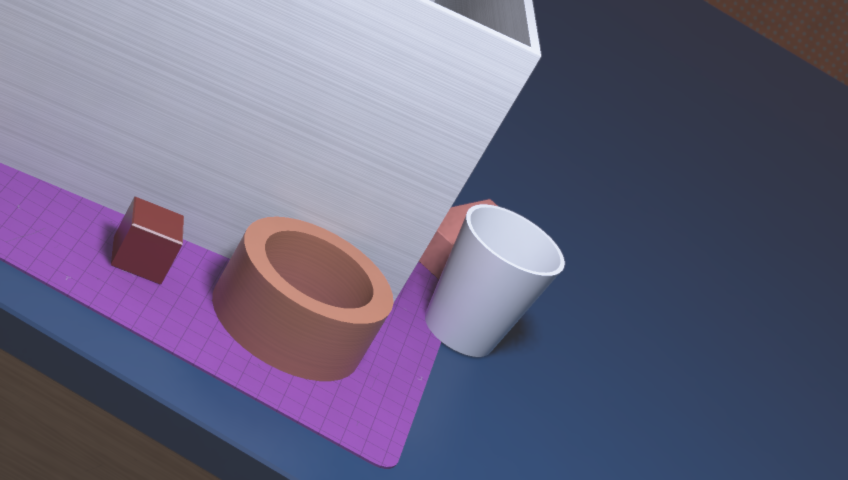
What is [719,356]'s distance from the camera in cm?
169.6

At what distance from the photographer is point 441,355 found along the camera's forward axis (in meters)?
1.495

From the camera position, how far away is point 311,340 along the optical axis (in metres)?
1.370

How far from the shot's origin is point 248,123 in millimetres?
1410

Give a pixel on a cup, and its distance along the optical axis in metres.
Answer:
(489, 282), 1.471 metres

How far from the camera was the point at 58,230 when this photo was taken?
1.388m

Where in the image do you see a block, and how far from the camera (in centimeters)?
(147, 240), 137.5 centimeters

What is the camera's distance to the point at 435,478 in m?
1.371

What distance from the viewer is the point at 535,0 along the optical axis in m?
2.120

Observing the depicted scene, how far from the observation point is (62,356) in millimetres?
1302

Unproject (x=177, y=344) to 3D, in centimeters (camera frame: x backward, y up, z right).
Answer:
(-134.9, -6.3, -14.9)

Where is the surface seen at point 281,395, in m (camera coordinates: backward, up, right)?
(-1.359, -0.095, -0.087)

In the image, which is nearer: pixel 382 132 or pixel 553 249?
pixel 382 132

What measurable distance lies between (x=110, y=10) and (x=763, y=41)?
44.28 inches

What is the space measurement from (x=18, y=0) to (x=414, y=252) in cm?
30.3

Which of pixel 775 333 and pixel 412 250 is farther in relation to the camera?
pixel 775 333

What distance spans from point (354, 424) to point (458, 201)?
1.178 ft

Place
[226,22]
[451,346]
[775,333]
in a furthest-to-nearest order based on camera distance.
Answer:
1. [775,333]
2. [451,346]
3. [226,22]

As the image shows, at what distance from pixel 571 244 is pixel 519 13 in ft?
1.046
